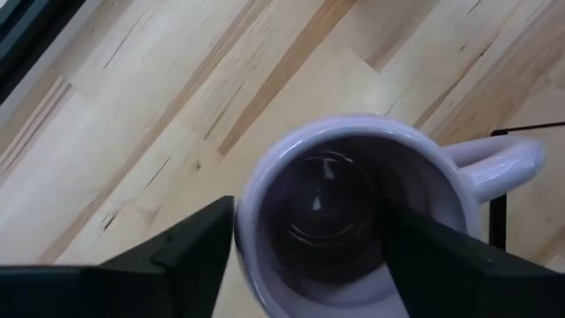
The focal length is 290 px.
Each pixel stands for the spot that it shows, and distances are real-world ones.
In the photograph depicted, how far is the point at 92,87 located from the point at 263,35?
0.401 feet

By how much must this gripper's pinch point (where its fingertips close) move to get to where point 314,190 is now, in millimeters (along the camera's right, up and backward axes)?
(4, 6, -20)

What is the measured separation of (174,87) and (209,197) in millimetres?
78

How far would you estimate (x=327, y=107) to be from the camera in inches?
7.61

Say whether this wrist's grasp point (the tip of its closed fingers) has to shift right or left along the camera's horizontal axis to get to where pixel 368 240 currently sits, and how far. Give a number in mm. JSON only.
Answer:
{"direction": "right", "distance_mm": 25}

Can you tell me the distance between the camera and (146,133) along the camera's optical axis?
0.195 m

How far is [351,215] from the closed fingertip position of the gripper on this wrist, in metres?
0.028

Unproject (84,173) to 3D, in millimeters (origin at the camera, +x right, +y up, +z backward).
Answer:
(-139, -8, -197)

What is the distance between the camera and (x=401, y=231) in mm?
86

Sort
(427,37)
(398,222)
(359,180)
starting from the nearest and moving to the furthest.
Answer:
(398,222), (359,180), (427,37)

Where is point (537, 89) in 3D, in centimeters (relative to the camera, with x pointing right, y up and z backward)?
(17.2, 4.9, -19.2)

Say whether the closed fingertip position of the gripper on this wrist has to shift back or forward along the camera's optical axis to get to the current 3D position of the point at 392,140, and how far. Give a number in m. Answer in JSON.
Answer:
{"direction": "back", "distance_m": 0.022}

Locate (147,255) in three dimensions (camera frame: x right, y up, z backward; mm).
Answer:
(-30, -21, -62)

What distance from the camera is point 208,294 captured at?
7.9cm

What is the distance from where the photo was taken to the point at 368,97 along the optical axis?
0.193 m

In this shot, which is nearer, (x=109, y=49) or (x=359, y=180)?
(x=359, y=180)

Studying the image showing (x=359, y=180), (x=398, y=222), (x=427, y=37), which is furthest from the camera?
(x=427, y=37)

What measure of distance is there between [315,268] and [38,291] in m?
0.097

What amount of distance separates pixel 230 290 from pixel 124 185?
0.104 meters

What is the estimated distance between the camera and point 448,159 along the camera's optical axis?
0.283 ft

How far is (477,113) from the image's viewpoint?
0.633ft

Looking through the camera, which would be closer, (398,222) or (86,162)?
(398,222)

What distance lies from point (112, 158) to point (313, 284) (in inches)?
6.45

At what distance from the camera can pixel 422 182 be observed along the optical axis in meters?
0.098

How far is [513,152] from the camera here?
9.8 cm

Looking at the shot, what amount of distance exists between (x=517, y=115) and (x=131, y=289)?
24.2cm

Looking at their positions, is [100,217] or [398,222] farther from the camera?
[100,217]
